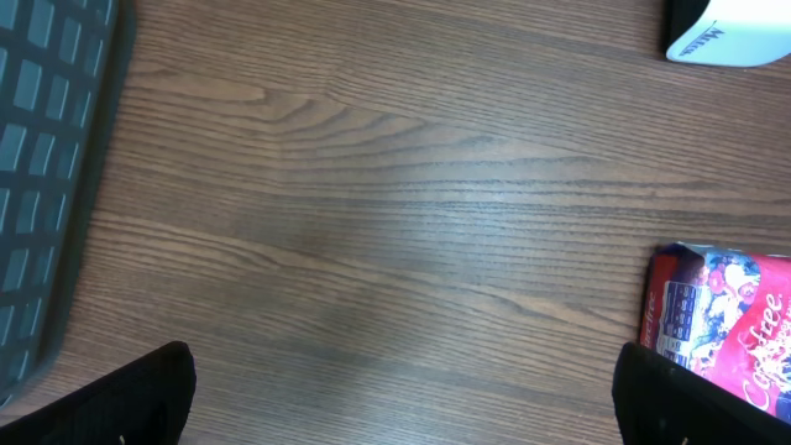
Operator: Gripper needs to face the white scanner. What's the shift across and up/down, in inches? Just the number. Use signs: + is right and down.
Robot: (+9.3, -2.7)
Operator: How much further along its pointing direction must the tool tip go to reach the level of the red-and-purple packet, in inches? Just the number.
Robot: 5.7
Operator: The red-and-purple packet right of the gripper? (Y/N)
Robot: Y
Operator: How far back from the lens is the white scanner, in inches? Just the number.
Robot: 11.1
